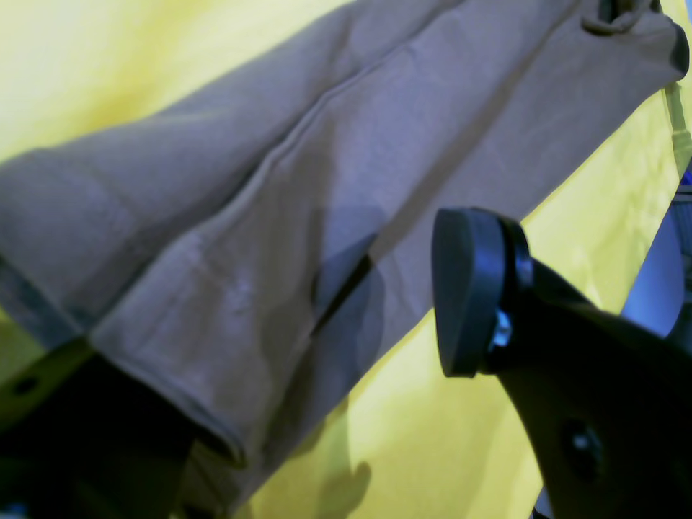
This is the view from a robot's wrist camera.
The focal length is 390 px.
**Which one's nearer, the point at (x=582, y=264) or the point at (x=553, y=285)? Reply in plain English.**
Out of the point at (x=582, y=264) and the point at (x=553, y=285), closest to the camera is the point at (x=553, y=285).

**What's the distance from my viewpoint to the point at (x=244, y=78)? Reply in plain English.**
The camera sees the point at (x=244, y=78) at a depth of 13.5 centimeters.

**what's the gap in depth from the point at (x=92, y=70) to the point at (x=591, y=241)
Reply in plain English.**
The depth of the point at (x=591, y=241) exceeds that of the point at (x=92, y=70) by 16.9 centimeters.

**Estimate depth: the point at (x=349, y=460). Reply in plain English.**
The point at (x=349, y=460) sits 14.5 centimeters from the camera.

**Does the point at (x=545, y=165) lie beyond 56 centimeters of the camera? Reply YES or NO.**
NO

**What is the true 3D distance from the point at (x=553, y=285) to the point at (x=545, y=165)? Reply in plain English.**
The point at (x=553, y=285) and the point at (x=545, y=165) are 19.4 centimeters apart.

